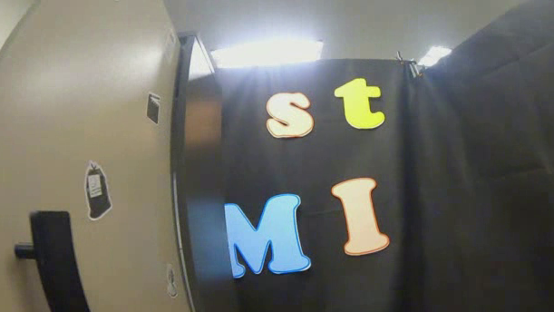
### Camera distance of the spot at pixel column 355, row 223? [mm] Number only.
902

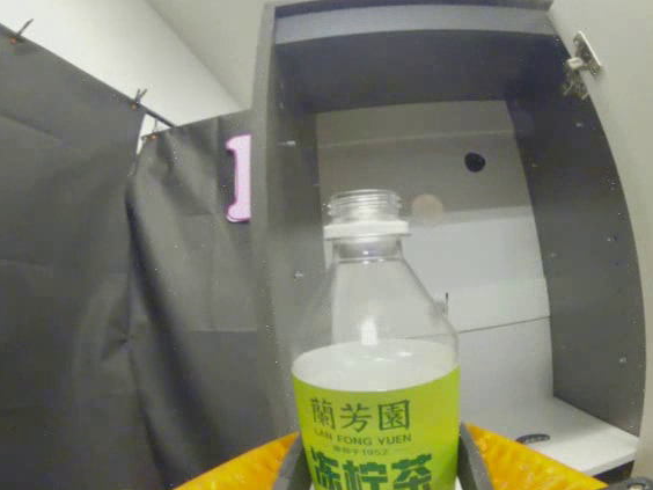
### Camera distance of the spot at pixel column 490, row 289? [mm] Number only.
571

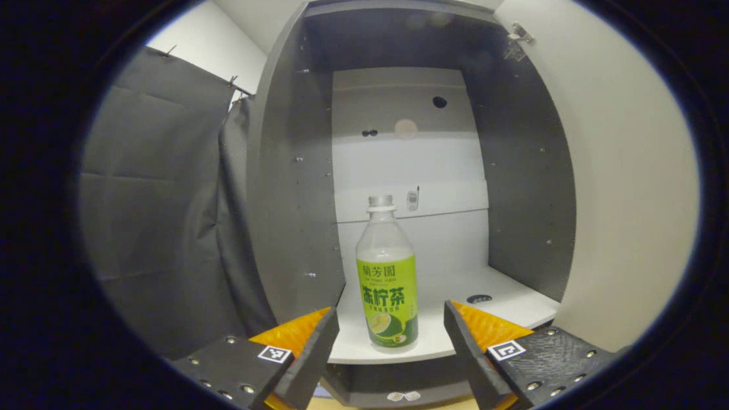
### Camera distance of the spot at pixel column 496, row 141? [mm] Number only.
378

